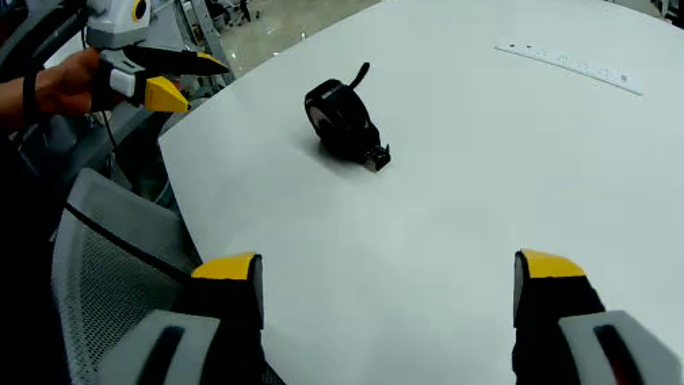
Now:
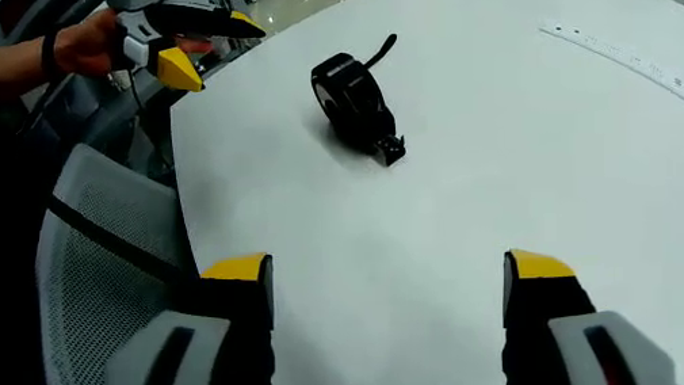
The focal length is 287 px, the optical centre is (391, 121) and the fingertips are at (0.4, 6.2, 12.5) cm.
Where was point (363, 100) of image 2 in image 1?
[355, 118]
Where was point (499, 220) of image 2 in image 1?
[485, 221]
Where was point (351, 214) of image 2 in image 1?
[345, 220]
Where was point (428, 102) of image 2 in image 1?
[405, 118]
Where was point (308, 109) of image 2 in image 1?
[297, 129]
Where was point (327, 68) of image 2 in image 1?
[320, 92]
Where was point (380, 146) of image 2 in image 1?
[370, 155]
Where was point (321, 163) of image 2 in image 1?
[314, 175]
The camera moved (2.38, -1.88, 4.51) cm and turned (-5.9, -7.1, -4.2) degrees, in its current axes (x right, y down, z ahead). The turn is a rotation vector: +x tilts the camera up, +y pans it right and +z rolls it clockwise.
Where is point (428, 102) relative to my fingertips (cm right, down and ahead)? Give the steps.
Same point in image 1: (405, 118)
Lens distortion: too large to triangulate
Depth by eye ~ 32.6 cm
Right of the camera = (x - centre x) * depth / focal length = (428 - 391) * 32.6 / 287 = 4.2 cm
Down from the camera = (y - centre y) * depth / focal length = (102 - 121) * 32.6 / 287 = -2.2 cm
Offset = (right, down, depth) - fingertips = (4.2, -2.2, 32.6) - (0.4, 6.2, 12.5) = (3.8, -8.4, 20.1) cm
Between the fingers? no
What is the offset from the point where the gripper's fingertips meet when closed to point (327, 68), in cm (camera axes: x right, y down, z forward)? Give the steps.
Same point in image 1: (320, 92)
Lens distortion: small
With the camera's turn undone = (320, 92) rotated by (5.9, 7.1, 4.2) degrees = (359, 59)
Parallax in x = 359 - 327 = 32 px
Pixels from centre = 359 - 391 = -32 px
Depth = (focal length * move right - pixels from centre * move ahead) / parallax = (287 * 2.38 - (-32) * 4.51) / 32 = (683.06 - (-144.32)) / 32 = 827.38 / 32 = 25.9 cm
Right of the camera ~ -5.9 cm
Down from the camera ~ -4.9 cm
Offset = (right, down, depth) - fingertips = (-5.9, -4.9, 25.9) - (0.4, 6.2, 12.5) = (-6.3, -11.1, 13.4) cm
Between the fingers? no
